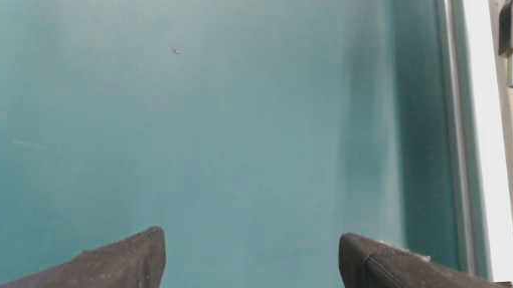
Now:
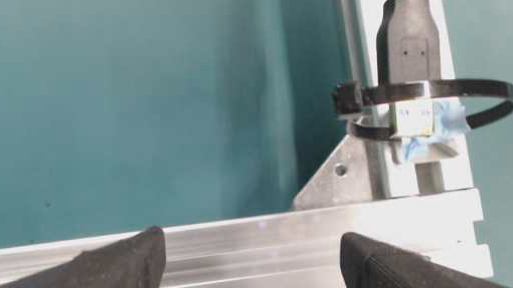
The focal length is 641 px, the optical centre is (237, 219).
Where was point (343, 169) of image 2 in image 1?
out of view
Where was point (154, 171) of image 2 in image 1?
out of view
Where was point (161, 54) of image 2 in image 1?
[295, 209]
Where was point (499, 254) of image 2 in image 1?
out of view
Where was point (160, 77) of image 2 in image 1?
[292, 229]
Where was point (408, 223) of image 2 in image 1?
out of view
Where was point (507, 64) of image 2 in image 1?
out of view
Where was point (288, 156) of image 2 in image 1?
out of view
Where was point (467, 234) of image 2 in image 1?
out of view
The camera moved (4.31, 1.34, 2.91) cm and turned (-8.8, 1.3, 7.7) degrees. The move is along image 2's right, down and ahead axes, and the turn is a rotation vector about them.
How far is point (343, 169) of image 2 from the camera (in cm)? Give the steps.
In image 1: out of view, so can't triangulate
Depth ~ 21.4 cm
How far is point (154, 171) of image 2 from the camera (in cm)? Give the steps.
In image 1: out of view, so can't triangulate
Depth ~ 23.3 cm
